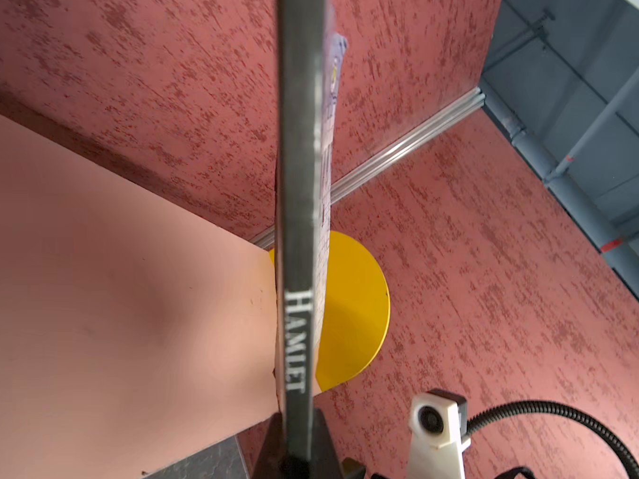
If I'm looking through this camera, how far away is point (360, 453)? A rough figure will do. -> Roughly 78 centimeters.
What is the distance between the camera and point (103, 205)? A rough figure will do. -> Roughly 22 centimeters.
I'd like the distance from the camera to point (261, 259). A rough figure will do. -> Roughly 44 centimeters.
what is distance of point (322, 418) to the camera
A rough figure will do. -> Roughly 9 centimeters.
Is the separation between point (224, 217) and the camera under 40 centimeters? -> Nope.
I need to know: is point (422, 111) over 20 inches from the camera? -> Yep.
